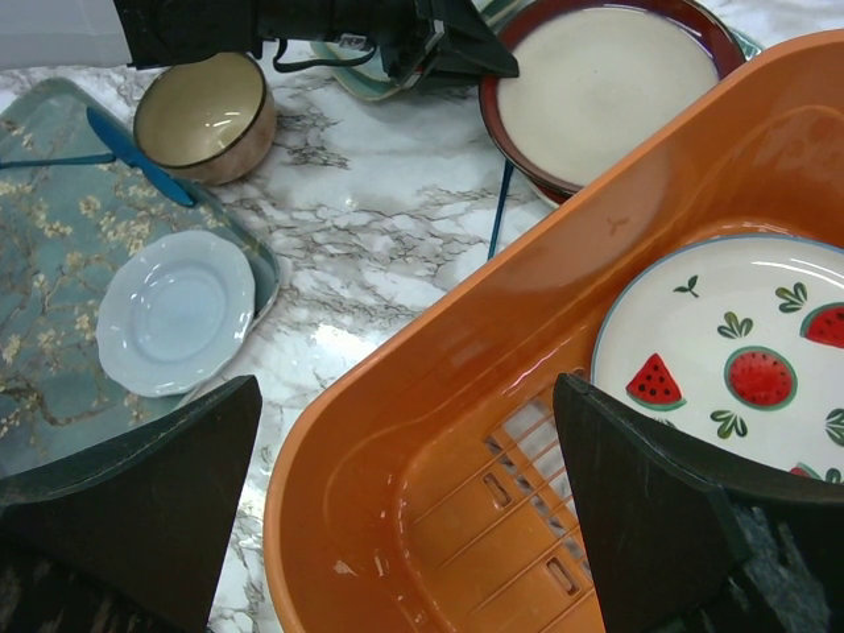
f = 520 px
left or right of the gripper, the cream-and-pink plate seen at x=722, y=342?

right

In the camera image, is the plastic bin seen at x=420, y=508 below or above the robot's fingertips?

below

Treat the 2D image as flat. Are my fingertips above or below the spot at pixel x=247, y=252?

below

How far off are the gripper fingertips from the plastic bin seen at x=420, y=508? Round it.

22cm

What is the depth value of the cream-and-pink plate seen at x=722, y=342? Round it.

33cm

